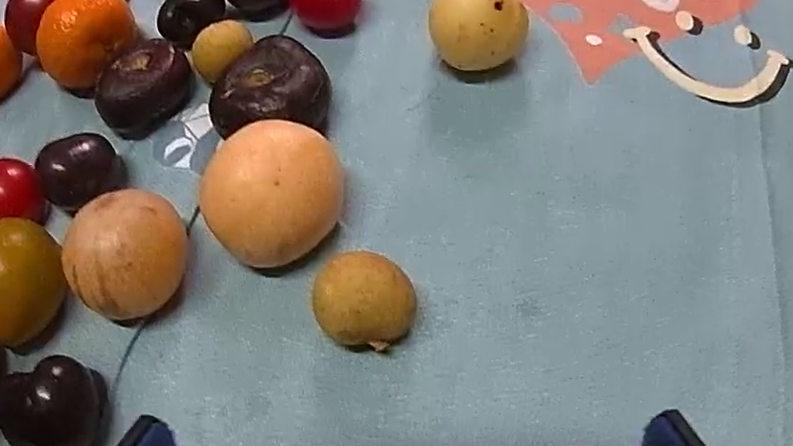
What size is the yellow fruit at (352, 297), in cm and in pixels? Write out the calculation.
Real size: about 2.9 cm
Endpoints: (312, 292), (416, 307)
Size in pixels = sqrt((416 - 312)^2 + (307 - 292)^2) = 105 px
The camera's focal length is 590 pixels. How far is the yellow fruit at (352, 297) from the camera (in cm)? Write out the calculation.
Distance = focal length * real size / size in pixels = 590 * 2.9 / 105 = 16.3 cm
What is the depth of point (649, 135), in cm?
20.5
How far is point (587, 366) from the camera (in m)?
0.17
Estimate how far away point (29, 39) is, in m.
0.22
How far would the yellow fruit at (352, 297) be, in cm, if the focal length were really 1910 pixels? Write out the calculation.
Distance = focal length * real size / size in pixels = 1910 * 2.9 / 105 = 52.8 cm
